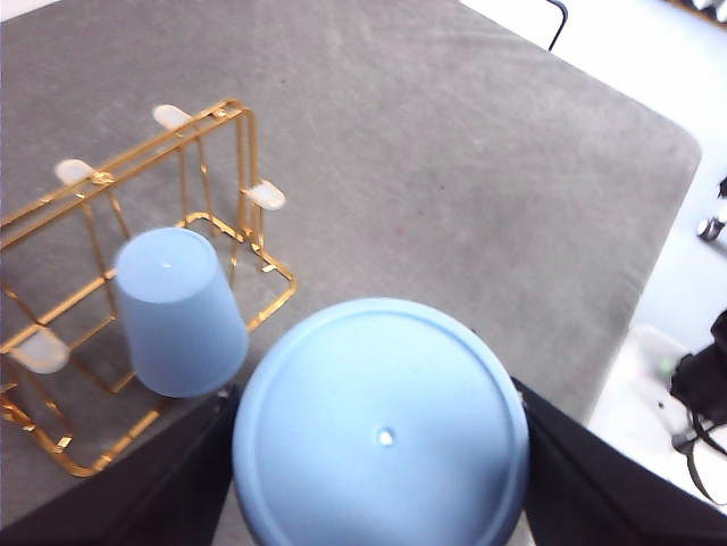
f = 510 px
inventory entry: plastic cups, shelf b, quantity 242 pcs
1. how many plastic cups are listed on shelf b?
242 pcs
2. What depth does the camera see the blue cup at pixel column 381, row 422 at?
~3.9 inches.
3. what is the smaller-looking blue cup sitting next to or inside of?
a gold wire rack
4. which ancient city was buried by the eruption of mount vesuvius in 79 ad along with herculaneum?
pompeii
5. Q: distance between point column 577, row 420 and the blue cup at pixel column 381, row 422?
~16.8 inches.
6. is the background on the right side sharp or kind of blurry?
kind of blurry
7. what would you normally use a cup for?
holding drinks
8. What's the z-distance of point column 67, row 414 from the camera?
~15.4 inches.
